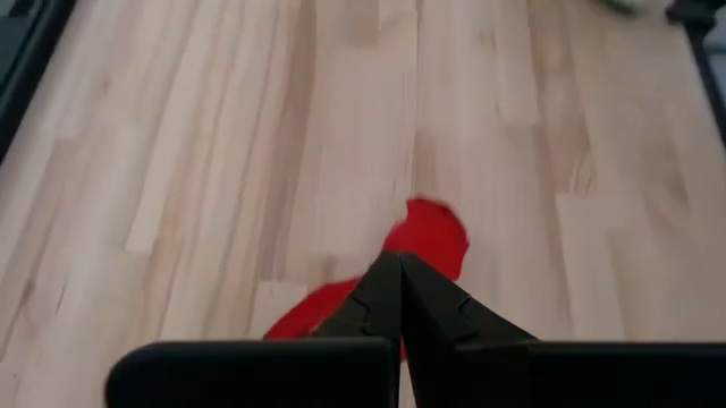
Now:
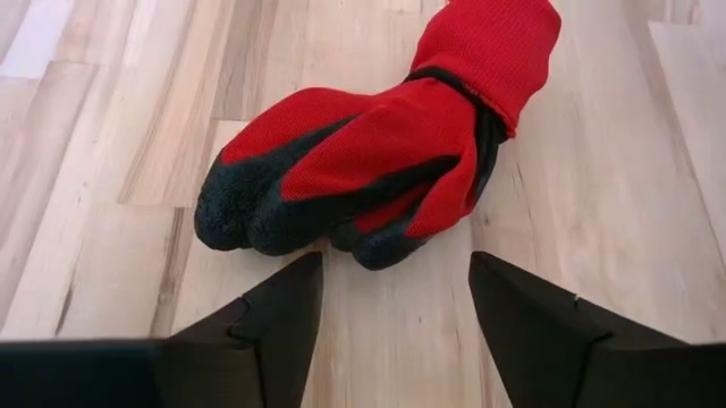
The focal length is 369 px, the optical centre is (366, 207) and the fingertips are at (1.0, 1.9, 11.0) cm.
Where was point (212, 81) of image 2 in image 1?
[253, 257]
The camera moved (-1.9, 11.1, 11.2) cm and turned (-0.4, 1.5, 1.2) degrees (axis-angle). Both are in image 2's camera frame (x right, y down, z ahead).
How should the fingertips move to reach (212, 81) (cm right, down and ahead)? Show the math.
Match in image 1: (253, 257)
Lens distortion: small
With the camera's turn undone = (253, 257) rotated by (0.4, -1.5, -1.2) degrees = (244, 257)
Disparity in y = 257 - 81 = 176 px
Pixels from centre = 257 - 207 = 50 px
Depth = (focal length * move down - pixels from centre * move ahead) / disparity = (369 * 11.1 - 50 * 11.2) / 176 = (4095.9 - 560) / 176 = 3535.9 / 176 = 20.1 cm
Right of the camera = (x - centre x) * depth / focal length = (212 - 366) * 20.1 / 369 = -8.4 cm
Down from the camera = (y - centre y) * depth / focal length = (81 - 207) * 20.1 / 369 = -6.9 cm
Offset = (right, down, depth) - fingertips = (-8.4, -6.9, 20.1) - (1.0, 1.9, 11.0) = (-9.4, -8.8, 9.1) cm
If I closed now, would that point be between the fingertips? no
